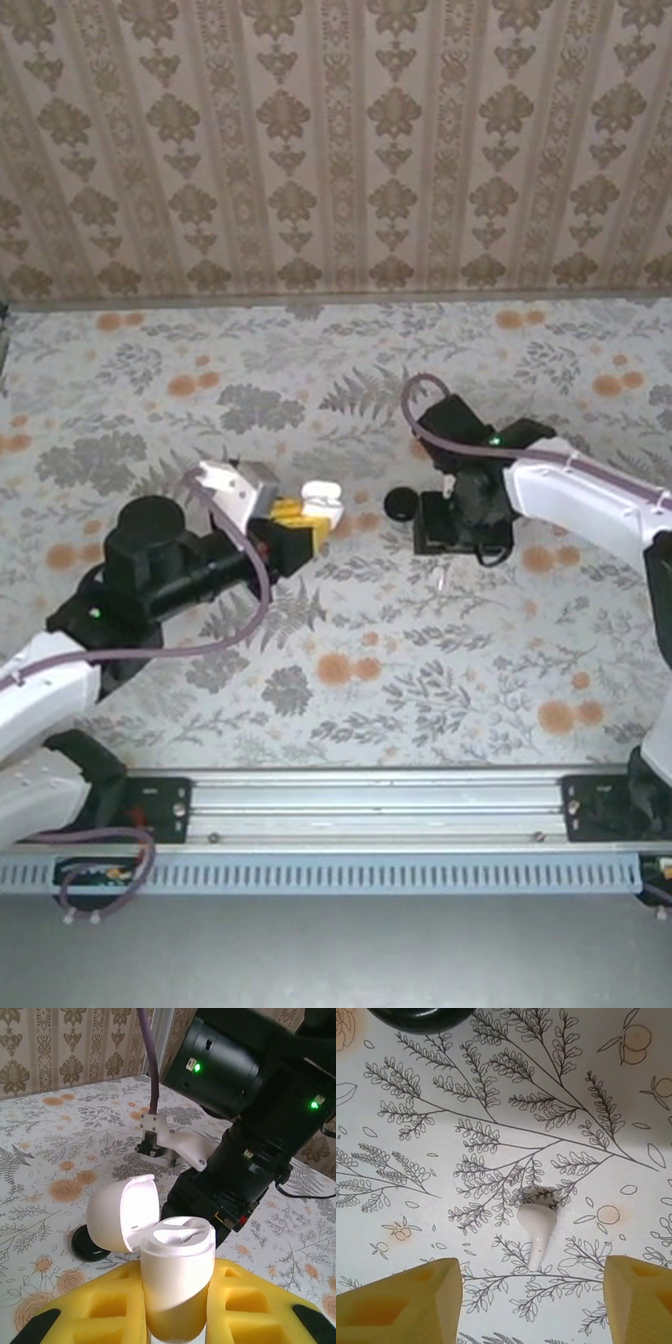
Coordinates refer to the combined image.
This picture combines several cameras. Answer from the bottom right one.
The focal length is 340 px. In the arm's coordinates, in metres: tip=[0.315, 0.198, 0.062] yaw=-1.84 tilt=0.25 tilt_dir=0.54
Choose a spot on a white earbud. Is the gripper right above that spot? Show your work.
White earbud: pixel (537, 1226)
Where the gripper would land: (553, 1197)
Gap right in the image: about -0.006 m
Gap up in the image: about -0.012 m
Image right, in the arm's axes = (cos(yaw), sin(yaw)) = (cos(-1.84), sin(-1.84)) = (-0.266, -0.964)
Image up, in the arm's axes = (-sin(yaw), cos(yaw)) = (0.964, -0.266)
Move = gap right * image right + gap up * image up = -0.006 * (-0.266, -0.964) + (-0.012) * (0.964, -0.266) = (-0.010, 0.009) m
New position = tip + move = (0.315, 0.198) + (-0.010, 0.009) = (0.305, 0.207) m
Distance to move = sqrt((-0.010)^2 + 0.009^2) = 0.013 m
Lined up (within 0.02 m)? 0.013 < 0.02, so yes
